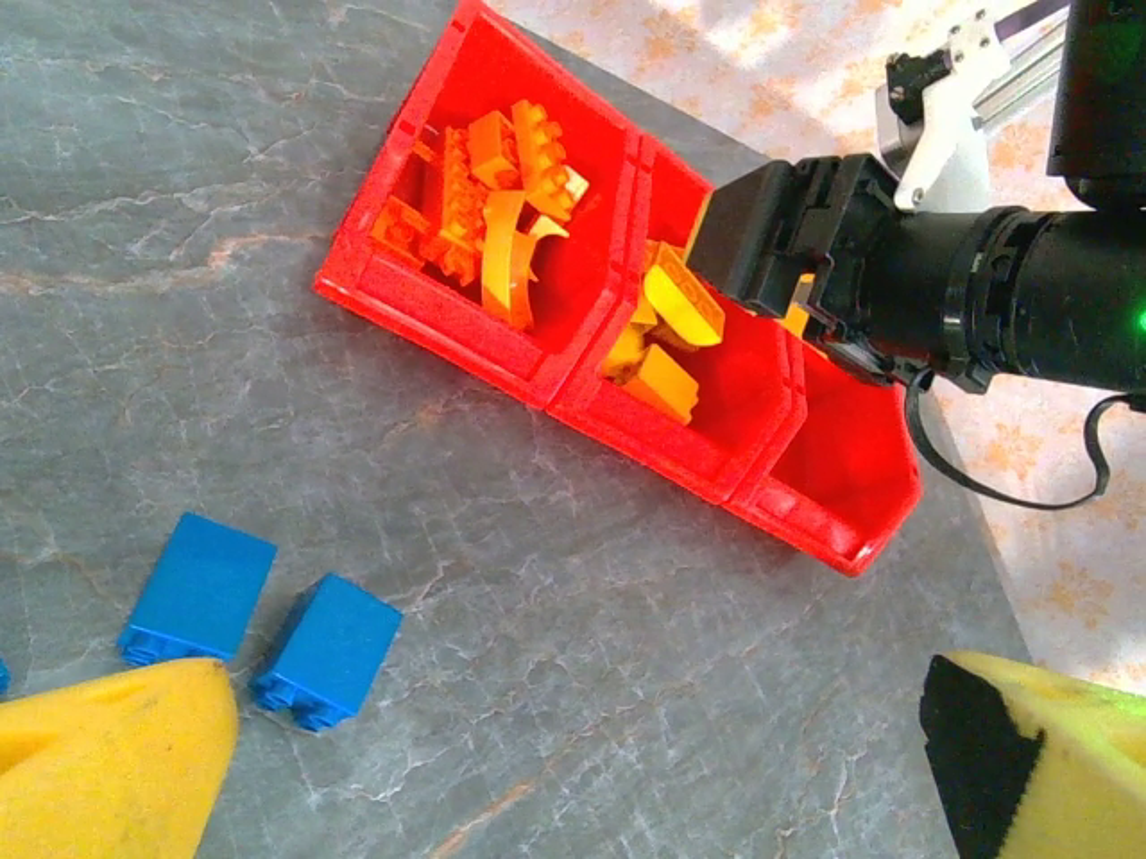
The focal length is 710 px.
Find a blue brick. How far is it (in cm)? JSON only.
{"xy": [201, 595], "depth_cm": 21.7}
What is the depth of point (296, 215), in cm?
33.7
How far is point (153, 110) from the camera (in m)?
0.31
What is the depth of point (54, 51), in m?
0.30
